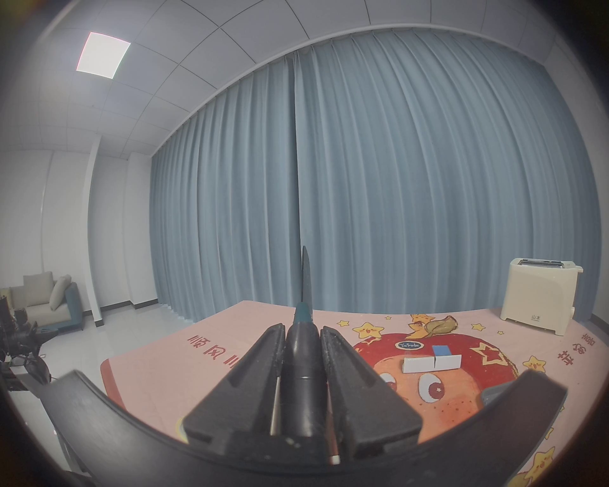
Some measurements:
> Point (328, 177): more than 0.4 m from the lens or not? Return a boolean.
True
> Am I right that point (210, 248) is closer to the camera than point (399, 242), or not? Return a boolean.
False
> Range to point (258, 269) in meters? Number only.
1.3
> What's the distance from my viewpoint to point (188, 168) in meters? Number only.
1.6
